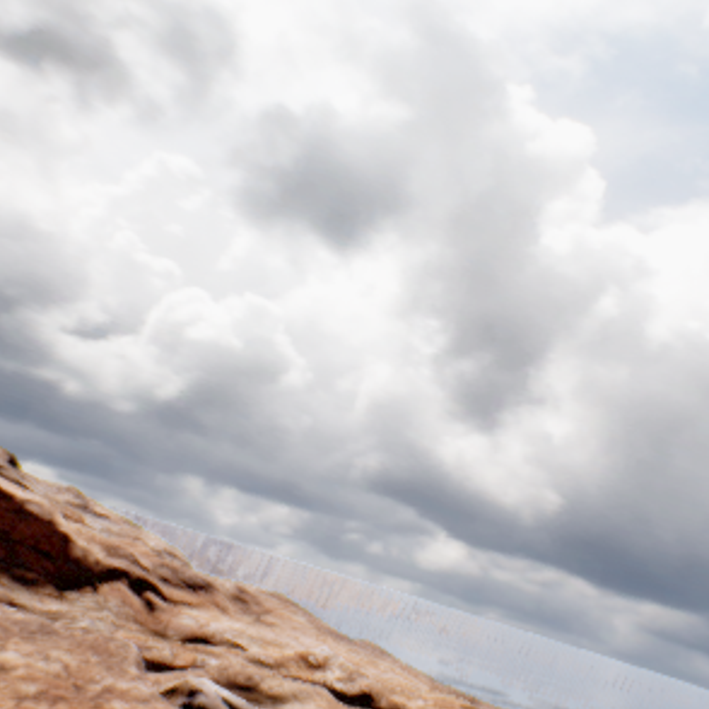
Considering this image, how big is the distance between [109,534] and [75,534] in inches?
612

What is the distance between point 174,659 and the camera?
37579 mm

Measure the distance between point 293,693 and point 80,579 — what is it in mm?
20021

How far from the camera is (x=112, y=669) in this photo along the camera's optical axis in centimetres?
2533

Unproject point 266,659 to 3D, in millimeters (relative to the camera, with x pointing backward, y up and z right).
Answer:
(-40827, -15424, -4230)

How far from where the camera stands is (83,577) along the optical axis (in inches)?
1769

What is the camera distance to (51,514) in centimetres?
4455

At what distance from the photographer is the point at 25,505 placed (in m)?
43.7

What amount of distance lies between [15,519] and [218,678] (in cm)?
1890

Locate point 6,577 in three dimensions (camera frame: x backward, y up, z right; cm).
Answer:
(-4114, -1112, -1724)

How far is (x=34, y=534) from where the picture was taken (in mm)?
43477

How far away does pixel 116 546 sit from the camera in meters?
48.2

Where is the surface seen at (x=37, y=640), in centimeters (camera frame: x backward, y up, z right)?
(-2593, -897, -984)

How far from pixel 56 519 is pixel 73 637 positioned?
63.4ft

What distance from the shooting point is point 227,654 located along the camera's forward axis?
131 feet

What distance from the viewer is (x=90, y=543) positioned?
4692cm
